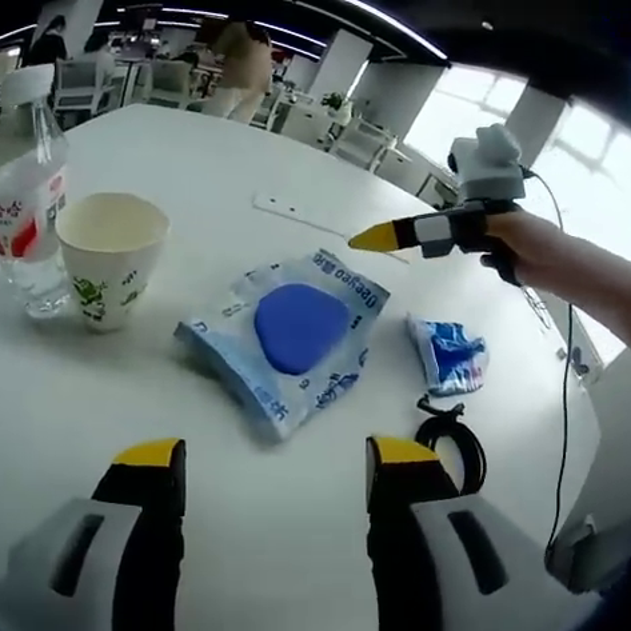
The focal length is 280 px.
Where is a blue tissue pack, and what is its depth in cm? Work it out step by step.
Pixel: (304, 310)
Opposite edges: (248, 273), (346, 392)
Apparent size = sqrt((346 - 248)^2 + (392 - 273)^2) = 154 px
True size: about 13.5 cm
Depth = focal length * true size / apparent size = 280 * 13.5 / 154 = 24.5 cm
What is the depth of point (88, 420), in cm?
13.8
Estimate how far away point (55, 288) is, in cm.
15.1
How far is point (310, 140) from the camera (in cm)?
256.9
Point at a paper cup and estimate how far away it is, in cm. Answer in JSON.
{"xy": [112, 234], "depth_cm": 16.9}
